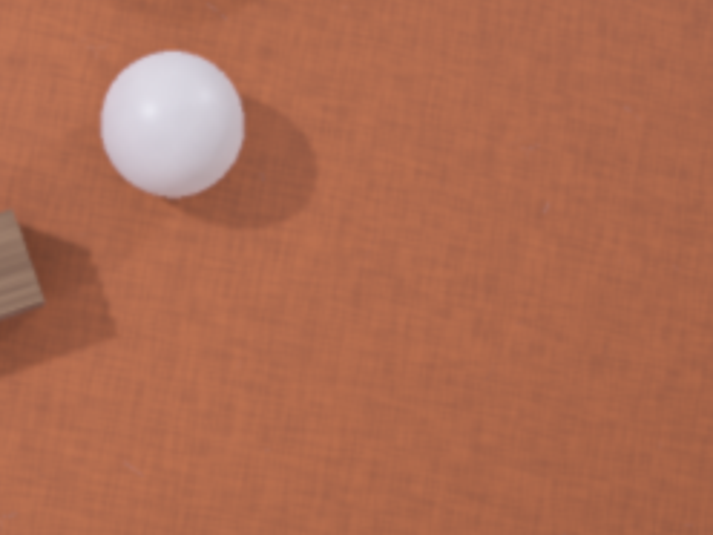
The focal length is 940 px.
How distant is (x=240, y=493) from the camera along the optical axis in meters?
0.462

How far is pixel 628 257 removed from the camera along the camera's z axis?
54.2 cm

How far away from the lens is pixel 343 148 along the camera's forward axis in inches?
19.55

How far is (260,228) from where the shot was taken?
47.8 cm

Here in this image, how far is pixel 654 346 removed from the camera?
1.775ft

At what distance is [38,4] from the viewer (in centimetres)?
45.4

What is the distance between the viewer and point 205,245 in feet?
1.537

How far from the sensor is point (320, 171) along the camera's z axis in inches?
19.34

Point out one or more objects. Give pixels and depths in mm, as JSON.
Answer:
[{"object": "ball", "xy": [173, 125], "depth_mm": 403}]
